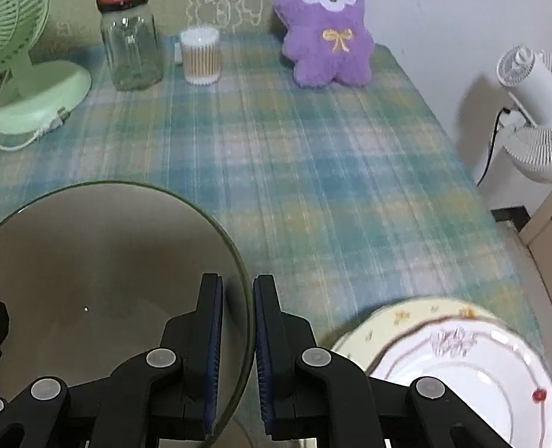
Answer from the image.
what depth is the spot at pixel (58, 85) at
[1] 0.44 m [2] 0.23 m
1
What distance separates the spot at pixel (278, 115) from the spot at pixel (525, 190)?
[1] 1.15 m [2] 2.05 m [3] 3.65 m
1
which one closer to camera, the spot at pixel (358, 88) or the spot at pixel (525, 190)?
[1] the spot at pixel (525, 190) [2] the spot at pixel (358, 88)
2
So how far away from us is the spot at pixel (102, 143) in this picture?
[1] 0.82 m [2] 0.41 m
2
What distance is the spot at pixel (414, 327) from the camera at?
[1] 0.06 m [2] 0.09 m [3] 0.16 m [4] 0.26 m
4
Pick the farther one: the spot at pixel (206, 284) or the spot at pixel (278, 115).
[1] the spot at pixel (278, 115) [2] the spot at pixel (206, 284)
1
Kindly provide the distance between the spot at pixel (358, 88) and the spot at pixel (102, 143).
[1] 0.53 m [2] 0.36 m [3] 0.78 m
2
